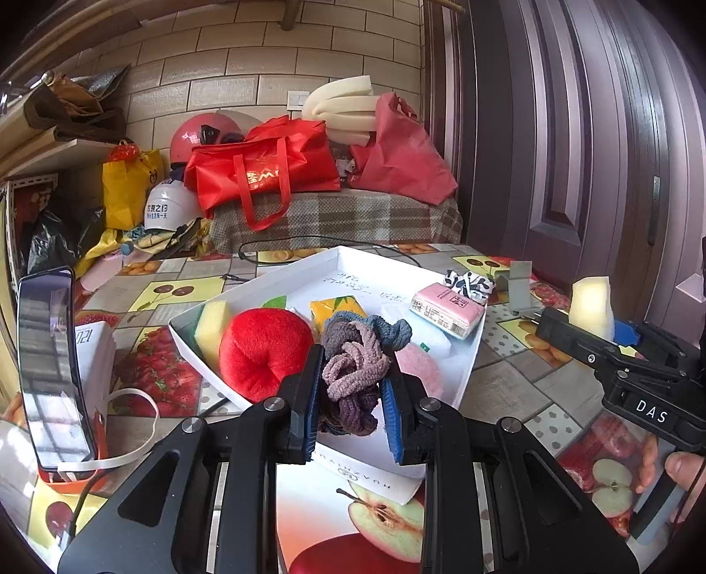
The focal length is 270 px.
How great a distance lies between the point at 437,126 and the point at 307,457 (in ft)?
3.395

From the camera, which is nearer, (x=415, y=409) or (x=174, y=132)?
(x=415, y=409)

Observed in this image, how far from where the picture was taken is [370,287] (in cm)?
40.1

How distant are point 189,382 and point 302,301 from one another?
0.180 metres

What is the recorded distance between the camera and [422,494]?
0.440 ft

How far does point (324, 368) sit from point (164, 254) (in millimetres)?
708

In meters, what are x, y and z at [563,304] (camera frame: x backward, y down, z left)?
(-0.386, 0.028, -0.393)

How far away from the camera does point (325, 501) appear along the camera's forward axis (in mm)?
129

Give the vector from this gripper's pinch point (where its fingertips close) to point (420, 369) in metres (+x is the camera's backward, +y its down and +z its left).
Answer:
(-0.059, 0.024, -0.052)

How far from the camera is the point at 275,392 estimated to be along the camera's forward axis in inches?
6.29

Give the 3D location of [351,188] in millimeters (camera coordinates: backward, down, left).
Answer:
(-782, -302, -7)

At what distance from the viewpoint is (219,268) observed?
1.571 ft

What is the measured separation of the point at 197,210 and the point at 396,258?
0.590 m

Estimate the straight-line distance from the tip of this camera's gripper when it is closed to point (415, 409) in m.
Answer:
0.058

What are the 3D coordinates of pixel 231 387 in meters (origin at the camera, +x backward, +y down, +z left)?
(-0.159, 0.065, 0.078)

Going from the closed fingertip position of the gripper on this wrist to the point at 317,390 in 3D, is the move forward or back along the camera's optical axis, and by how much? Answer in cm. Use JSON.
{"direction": "back", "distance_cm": 4.3}

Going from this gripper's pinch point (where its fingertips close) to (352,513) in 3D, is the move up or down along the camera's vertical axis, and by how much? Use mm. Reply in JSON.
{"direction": "down", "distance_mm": 100}

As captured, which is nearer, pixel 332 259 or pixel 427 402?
pixel 427 402

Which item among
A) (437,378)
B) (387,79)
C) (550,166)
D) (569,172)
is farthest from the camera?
(387,79)

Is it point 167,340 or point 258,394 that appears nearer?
point 258,394

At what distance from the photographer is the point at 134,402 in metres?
0.170

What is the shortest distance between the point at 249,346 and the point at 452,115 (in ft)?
3.150

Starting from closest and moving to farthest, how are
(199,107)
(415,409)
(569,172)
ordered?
1. (415,409)
2. (569,172)
3. (199,107)

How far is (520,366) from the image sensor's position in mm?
255

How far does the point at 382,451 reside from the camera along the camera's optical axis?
165 millimetres

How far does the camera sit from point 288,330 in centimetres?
16.2

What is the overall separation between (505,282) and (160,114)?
119.1 centimetres
